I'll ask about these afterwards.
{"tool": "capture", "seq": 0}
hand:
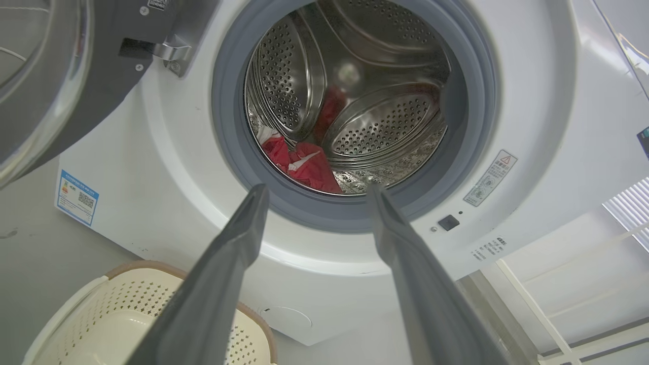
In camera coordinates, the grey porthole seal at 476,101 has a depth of 27.2 centimeters.
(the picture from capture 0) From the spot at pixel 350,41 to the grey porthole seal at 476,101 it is 40.5 centimeters.
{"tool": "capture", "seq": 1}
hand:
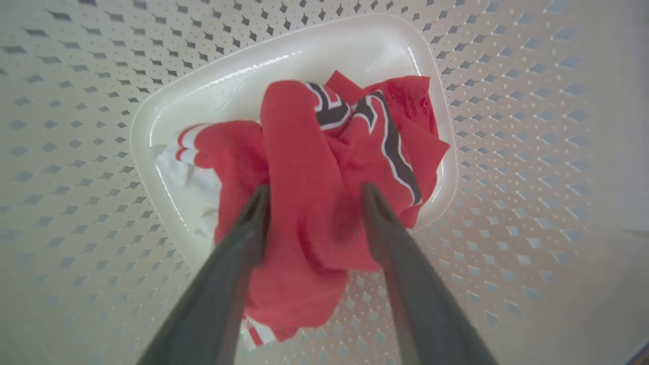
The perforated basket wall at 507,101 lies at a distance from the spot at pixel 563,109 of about 3.6 centimeters.
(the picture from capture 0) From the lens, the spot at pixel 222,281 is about 7.1 centimeters away.
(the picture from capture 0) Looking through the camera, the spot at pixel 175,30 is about 27.0 centimeters away.
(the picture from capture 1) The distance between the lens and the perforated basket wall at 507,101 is 16.4 centimeters.
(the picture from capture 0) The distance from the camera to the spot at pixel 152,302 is 43.3 centimeters.
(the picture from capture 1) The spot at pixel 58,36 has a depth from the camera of 10.3 centimeters.
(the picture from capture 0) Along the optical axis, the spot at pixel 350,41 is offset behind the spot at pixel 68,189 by 17.9 centimeters.
